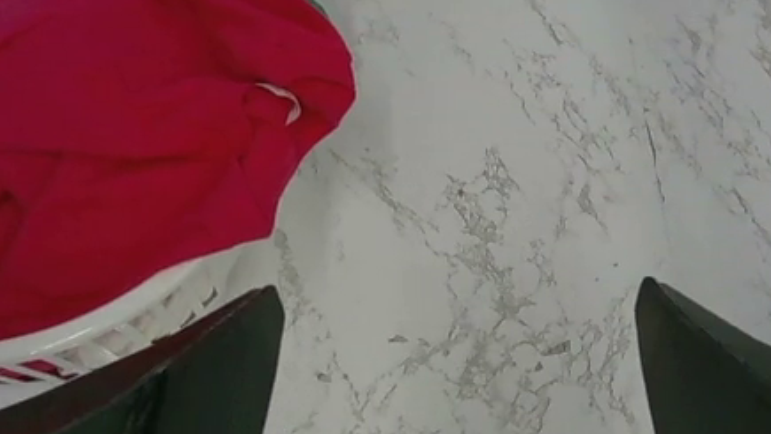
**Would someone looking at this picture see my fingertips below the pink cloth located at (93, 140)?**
yes

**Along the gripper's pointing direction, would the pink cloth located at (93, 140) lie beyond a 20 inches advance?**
no

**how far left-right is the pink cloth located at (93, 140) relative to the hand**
left by 8.4 inches

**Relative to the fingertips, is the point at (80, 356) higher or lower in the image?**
lower

